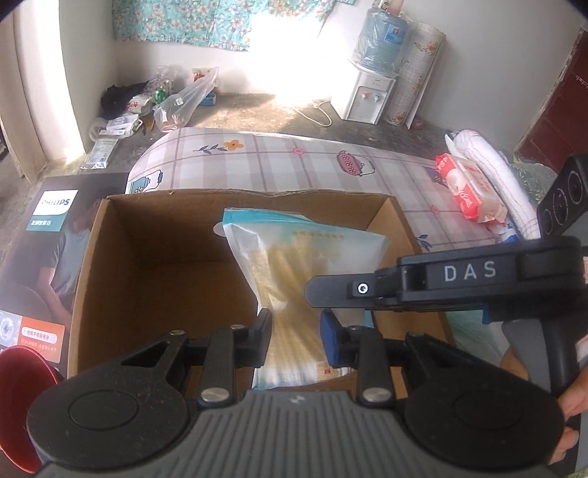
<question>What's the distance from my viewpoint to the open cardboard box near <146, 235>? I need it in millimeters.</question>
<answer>251</answer>
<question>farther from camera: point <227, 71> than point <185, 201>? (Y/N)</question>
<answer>Y</answer>
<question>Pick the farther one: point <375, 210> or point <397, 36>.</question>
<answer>point <397, 36></answer>
